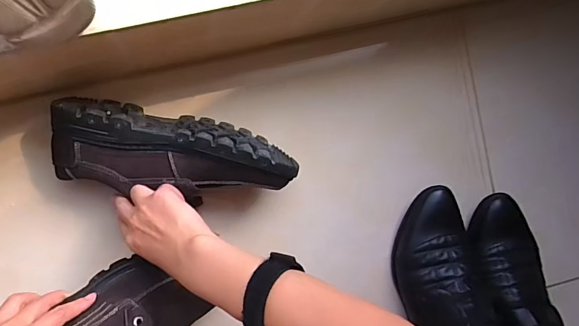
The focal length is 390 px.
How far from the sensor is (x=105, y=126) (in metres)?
0.413

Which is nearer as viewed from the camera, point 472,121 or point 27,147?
point 27,147

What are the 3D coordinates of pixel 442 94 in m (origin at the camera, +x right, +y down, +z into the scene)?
(0.219, -0.098, 0.613)

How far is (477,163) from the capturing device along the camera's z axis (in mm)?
622

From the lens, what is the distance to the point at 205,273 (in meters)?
0.326

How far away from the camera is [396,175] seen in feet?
1.954

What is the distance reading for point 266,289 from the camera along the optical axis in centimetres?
29.6

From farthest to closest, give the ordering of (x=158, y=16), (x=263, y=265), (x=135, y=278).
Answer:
(x=135, y=278)
(x=158, y=16)
(x=263, y=265)

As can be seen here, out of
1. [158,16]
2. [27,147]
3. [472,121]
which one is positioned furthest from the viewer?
[472,121]

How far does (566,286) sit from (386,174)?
580 mm

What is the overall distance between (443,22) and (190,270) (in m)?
0.488

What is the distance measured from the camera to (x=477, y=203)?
23.66 inches

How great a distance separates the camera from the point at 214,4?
0.368m

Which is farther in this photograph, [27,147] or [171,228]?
[27,147]

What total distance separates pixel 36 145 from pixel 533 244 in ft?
2.255

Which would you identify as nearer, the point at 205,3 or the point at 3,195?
the point at 205,3

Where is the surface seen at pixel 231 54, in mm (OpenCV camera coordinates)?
(-77, -139, 505)

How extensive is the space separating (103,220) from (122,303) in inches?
5.38

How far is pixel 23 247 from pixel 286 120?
422 millimetres

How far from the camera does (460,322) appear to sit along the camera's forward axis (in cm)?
51.6

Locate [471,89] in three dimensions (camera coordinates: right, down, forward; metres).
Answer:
(0.261, -0.105, 0.619)

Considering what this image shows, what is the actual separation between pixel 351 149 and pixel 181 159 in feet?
0.944

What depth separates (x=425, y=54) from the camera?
0.610 m
